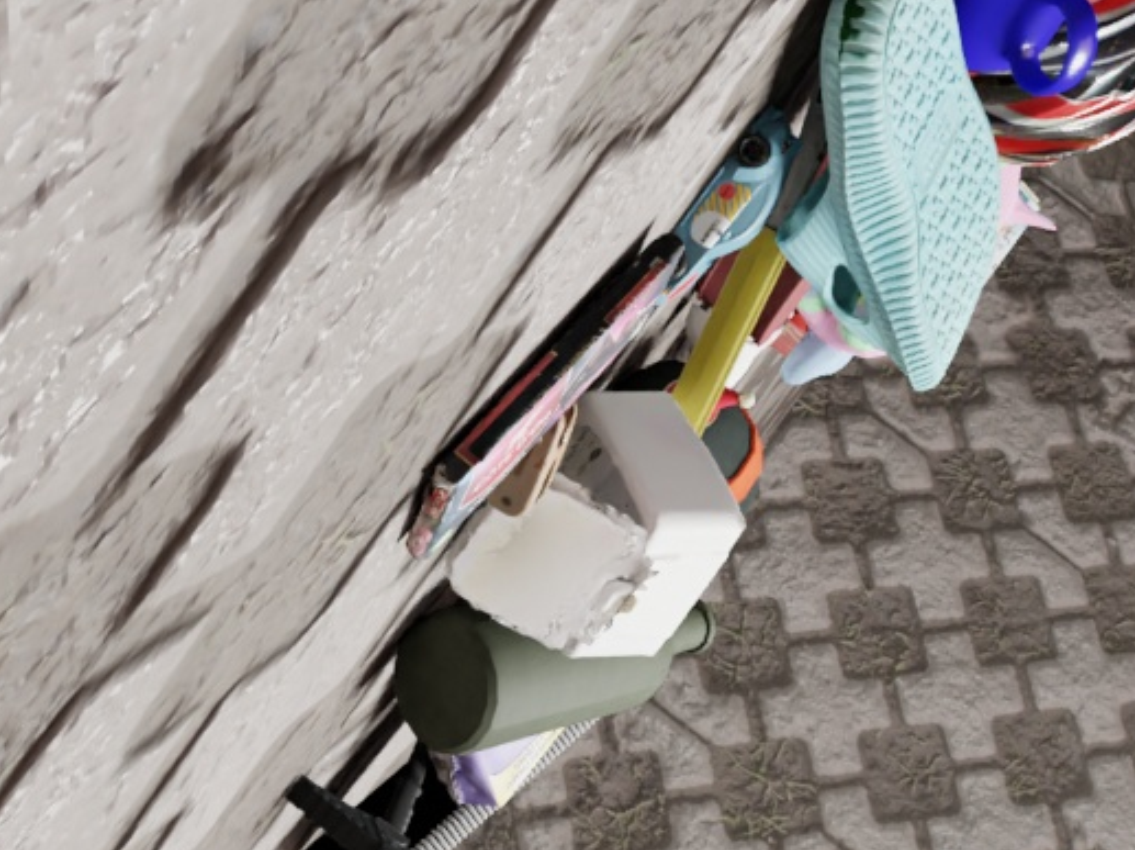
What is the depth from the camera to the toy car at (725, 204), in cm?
90.8
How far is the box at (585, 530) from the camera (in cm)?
94.8
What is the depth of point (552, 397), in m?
0.803
